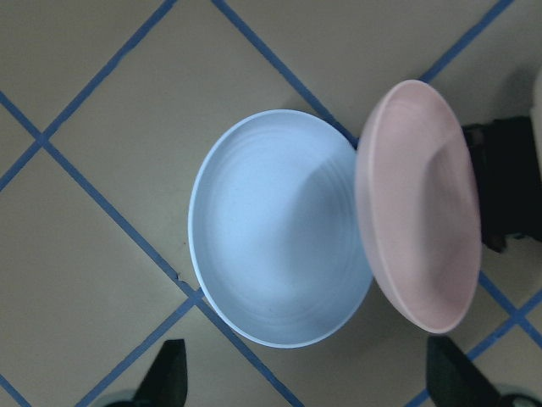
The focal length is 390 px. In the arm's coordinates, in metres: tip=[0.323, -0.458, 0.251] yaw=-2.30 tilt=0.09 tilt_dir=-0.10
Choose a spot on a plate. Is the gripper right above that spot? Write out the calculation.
Plate: pixel (281, 266)
Spot straight below the gripper: (299, 254)
Gap right in the picture ≈ -0.018 m
Gap up in the picture ≈ -0.010 m
Picture right, in the arm's axes = (cos(yaw), sin(yaw)) = (cos(-2.30), sin(-2.30)) = (-0.666, -0.746)
Picture up, in the arm's axes = (-sin(yaw), cos(yaw)) = (0.746, -0.666)
Move = gap right * picture right + gap up * picture up = -0.018 * (-0.666, -0.746) + (-0.010) * (0.746, -0.666) = (0.005, 0.020) m
New position = tip + move = (0.323, -0.458) + (0.005, 0.020) = (0.328, -0.438) m
Distance to move = sqrt(0.005^2 + 0.020^2) = 0.021 m
Lined up (within 0.02 m)? 0.021 >= 0.02, so no
